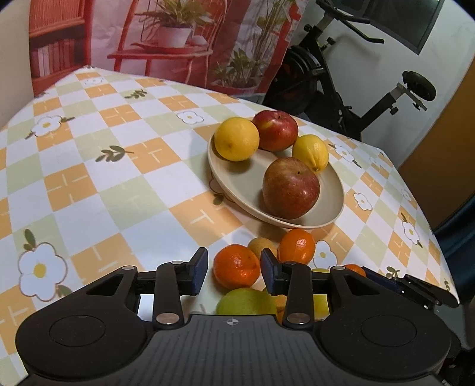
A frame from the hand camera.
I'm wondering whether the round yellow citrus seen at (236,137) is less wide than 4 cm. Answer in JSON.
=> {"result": false}
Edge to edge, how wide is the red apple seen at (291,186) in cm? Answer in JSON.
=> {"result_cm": 6.2}
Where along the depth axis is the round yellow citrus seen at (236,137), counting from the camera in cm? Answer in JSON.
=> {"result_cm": 25.3}
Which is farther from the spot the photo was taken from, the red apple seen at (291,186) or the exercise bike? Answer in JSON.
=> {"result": "exercise bike"}
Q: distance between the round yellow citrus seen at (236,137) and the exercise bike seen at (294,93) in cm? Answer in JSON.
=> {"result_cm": 119.3}
